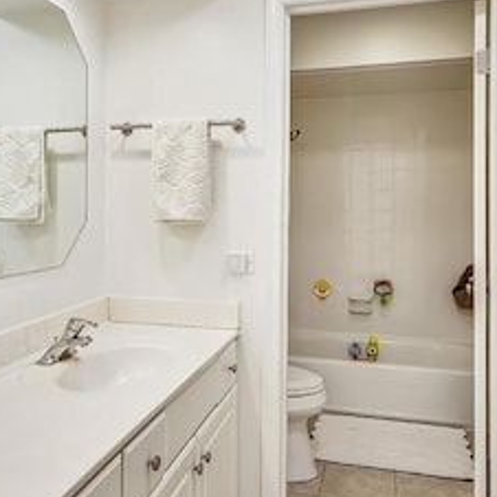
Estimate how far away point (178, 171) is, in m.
1.937
